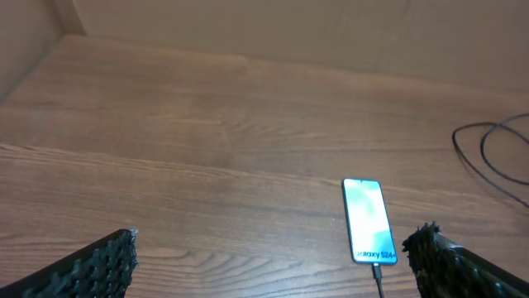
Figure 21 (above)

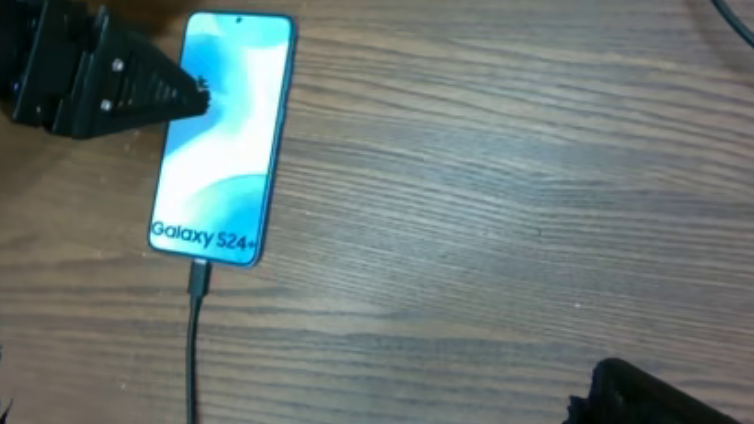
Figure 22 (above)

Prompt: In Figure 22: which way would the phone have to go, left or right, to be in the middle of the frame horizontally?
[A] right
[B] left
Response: [A] right

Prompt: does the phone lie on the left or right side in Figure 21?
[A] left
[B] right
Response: [B] right

